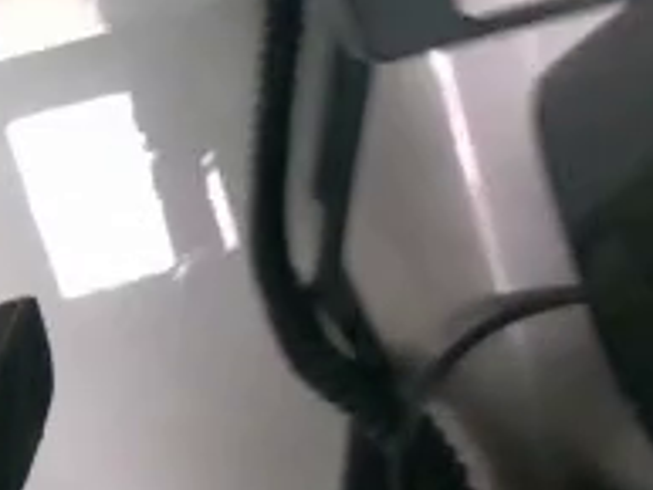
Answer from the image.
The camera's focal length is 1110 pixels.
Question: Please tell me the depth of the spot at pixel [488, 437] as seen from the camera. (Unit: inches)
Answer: Somewhere near 17.0 inches.

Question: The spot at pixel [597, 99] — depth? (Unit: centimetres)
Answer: Roughly 41.7 centimetres from the viewpoint.

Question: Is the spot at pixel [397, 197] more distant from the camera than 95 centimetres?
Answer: no

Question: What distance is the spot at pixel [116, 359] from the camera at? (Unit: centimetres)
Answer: The depth is 63.2 centimetres.

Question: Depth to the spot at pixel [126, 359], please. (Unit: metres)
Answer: 0.632 metres.

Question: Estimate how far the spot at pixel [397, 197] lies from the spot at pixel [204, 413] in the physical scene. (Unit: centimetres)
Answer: Approximately 26.3 centimetres.

